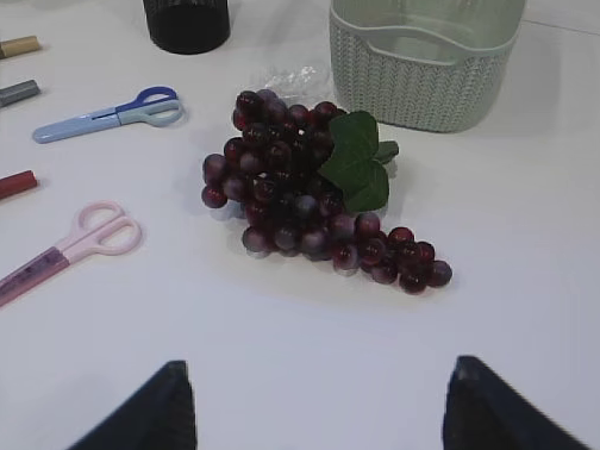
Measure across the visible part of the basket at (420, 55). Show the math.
Real span ≈ 13.7 cm
Opposite edges: (332, 60), (506, 60)
Span in the image = 506 - 332 = 174 px
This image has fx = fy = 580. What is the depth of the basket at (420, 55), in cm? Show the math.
Depth = focal length * real span / span in the image = 580 * 13.7 / 174 = 45.7 cm
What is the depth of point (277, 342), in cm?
37.7
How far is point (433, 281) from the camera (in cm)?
40.0
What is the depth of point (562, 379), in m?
0.369
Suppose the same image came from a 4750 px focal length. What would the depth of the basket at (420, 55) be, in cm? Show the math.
Depth = focal length * real span / span in the image = 4750 * 13.7 / 174 = 374.0 cm
